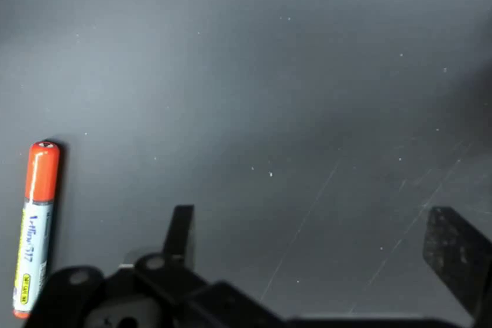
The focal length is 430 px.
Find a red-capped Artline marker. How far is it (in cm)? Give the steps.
Position in the image: (38, 210)
Opposite edges: (21, 228), (49, 231)
Apparent size = sqrt((49 - 21)**2 + (231 - 228)**2) = 28 px
Actual size ~ 1.8 cm
Distance = focal length * actual size / apparent size = 430 * 1.8 / 28 = 27.6 cm
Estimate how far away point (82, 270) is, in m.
0.109
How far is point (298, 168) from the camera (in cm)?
28.9
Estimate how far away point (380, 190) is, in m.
0.292
